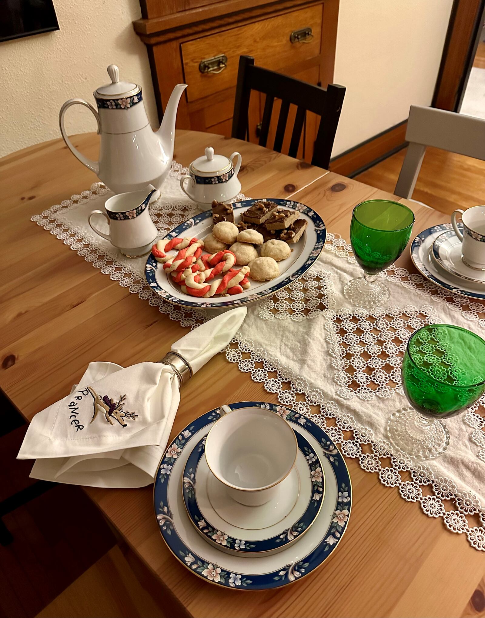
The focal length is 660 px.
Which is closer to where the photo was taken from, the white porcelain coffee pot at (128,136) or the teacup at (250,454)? The teacup.
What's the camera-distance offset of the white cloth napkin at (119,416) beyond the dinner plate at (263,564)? About 12.0 centimeters.
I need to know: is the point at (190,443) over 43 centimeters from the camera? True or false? True.
